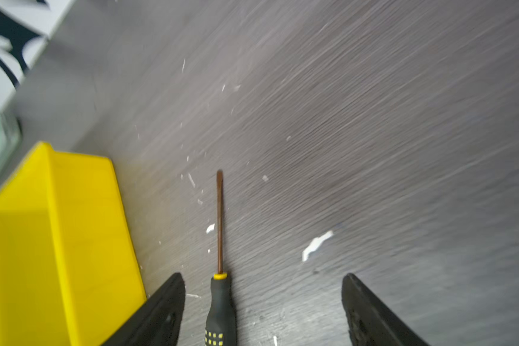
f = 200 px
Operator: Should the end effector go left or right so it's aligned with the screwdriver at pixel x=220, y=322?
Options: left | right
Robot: left
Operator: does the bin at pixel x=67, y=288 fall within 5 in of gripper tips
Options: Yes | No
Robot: No
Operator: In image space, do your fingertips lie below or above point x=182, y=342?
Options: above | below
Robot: above
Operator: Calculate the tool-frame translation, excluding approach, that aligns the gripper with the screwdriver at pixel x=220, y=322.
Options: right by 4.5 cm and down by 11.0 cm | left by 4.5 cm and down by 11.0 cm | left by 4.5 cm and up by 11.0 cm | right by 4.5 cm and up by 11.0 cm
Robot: left by 4.5 cm and down by 11.0 cm
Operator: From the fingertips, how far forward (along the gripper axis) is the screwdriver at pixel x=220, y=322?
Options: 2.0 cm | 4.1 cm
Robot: 4.1 cm
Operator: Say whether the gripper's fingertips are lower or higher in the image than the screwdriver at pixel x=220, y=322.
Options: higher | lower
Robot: higher
